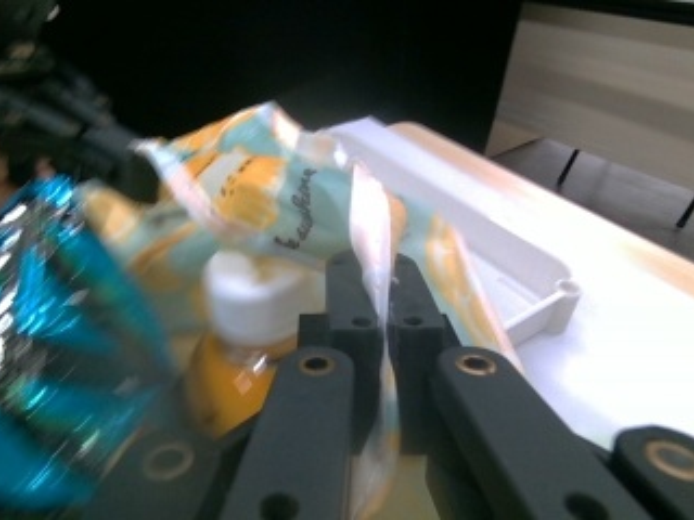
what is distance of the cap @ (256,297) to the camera 11.3 cm
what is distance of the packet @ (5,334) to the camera 10.4 cm
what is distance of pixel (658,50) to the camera 118.5 cm
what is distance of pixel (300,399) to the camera 6.1 cm
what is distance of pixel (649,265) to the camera 41.8 cm
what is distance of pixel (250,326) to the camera 11.2 cm
